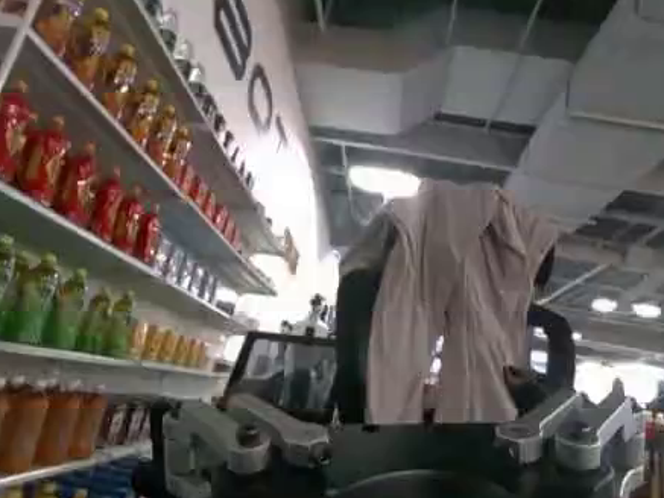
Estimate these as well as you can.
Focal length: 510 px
The 3D distance between the spot at pixel 397,397 and the spot at pixel 461,230 comes to thirty centimetres.
The estimated depth of the spot at pixel 543,236 from the camera is eighty-eight centimetres.
Along the viewing axis, the spot at pixel 306,349 lies beyond the spot at pixel 385,243 by one hundred ten centimetres.
As the crow flies, the spot at pixel 306,349 to the spot at pixel 543,236 is one hundred twenty-five centimetres.
